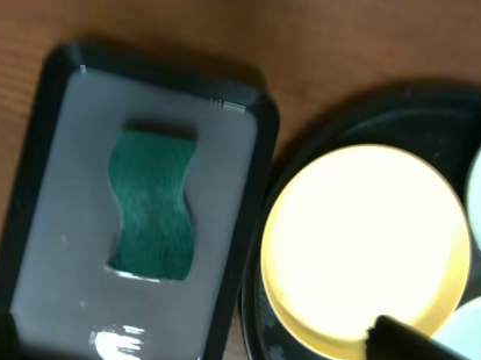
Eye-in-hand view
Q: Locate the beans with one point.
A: Not visible.
Q: Where in the image do you see the sponge, and how far from the camera (in cm)?
A: (x=153, y=206), 29.6 cm
